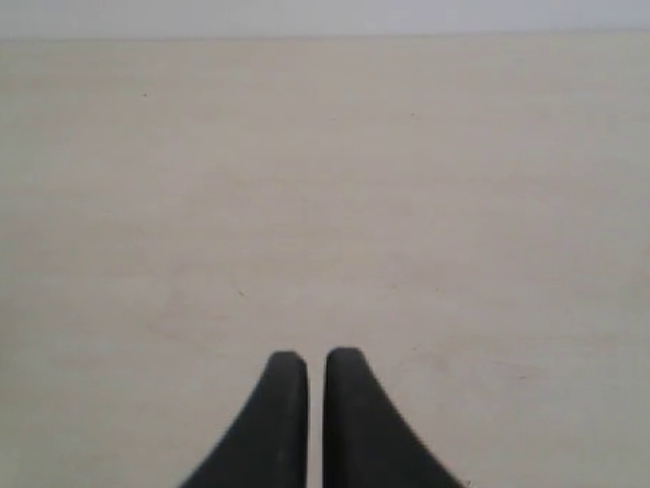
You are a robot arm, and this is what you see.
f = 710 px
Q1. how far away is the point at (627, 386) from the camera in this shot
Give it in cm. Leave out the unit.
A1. 33.0

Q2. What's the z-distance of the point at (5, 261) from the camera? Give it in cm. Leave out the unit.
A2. 43.4

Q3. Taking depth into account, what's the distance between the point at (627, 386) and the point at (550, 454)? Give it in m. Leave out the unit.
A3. 0.055

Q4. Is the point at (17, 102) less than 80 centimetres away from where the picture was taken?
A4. Yes

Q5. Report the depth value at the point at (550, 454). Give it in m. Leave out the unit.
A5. 0.306

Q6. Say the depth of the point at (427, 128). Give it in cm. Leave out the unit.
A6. 52.3

